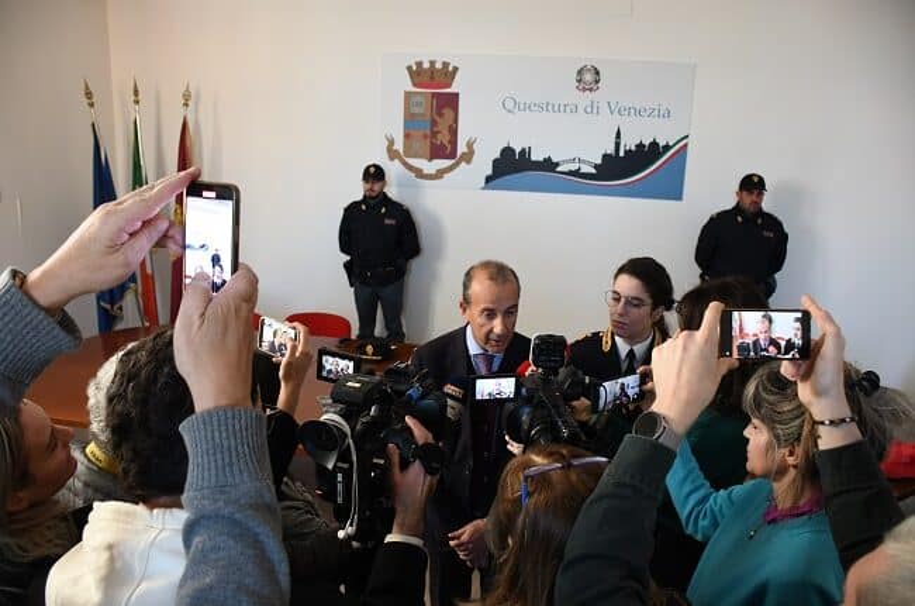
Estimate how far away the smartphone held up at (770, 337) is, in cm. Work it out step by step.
Edge pixels: (719, 337), (811, 336)
Actual span across the view ≈ 13.3 cm
Span in pixels = √((811 − 719)² + (337 − 336)²) = 92 px
Focal length ≈ 680 px
Distance = focal length × actual span ÷ span in pixels = 680 × 13.3 ÷ 92 = 98.3 cm
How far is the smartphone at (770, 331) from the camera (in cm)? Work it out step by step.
Edge pixels: (719, 337), (811, 337)
Actual span across the view ≈ 13.3 cm
Span in pixels = 811 − 719 = 92 px
Distance = focal length × actual span ÷ span in pixels = 680 × 13.3 ÷ 92 = 98.3 cm
